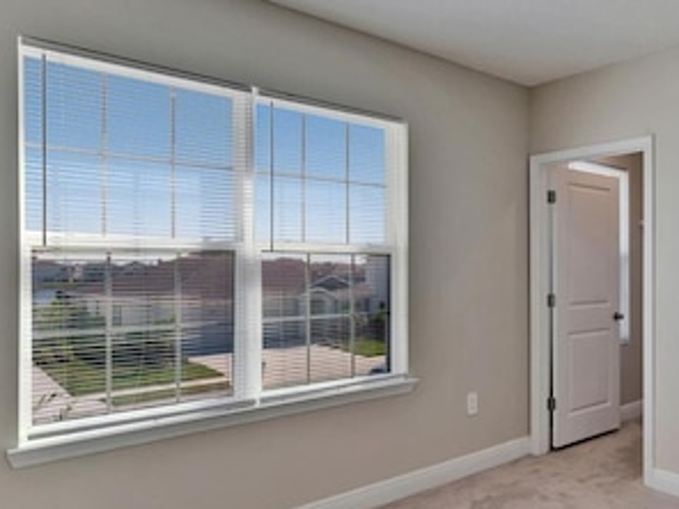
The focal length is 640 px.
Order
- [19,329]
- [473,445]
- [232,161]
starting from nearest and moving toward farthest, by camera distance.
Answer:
[19,329], [232,161], [473,445]

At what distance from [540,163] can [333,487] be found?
242cm

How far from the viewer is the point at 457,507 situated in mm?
3334

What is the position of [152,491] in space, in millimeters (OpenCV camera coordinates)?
(-730, 980, 2846)

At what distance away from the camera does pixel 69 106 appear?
272 centimetres

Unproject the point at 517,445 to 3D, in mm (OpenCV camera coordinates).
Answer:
(1203, 1293, 4121)

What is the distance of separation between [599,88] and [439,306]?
169 centimetres

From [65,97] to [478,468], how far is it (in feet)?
9.65

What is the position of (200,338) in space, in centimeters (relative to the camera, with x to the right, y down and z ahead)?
(-57, 37, 299)

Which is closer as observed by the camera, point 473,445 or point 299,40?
point 299,40

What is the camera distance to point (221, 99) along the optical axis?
305 centimetres

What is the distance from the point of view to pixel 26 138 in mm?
2625

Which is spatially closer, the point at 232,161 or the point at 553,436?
the point at 232,161

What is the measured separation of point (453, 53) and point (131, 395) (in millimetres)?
2458

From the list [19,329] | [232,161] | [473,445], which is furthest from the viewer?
[473,445]

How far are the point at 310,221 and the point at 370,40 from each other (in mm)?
1069

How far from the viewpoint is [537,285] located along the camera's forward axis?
13.8 ft

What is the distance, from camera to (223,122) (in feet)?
9.98

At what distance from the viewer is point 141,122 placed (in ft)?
9.38

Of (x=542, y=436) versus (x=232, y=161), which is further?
(x=542, y=436)

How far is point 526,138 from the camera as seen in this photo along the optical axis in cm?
423

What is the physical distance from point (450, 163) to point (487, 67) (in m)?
0.67

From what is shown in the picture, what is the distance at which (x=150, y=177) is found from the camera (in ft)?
9.39
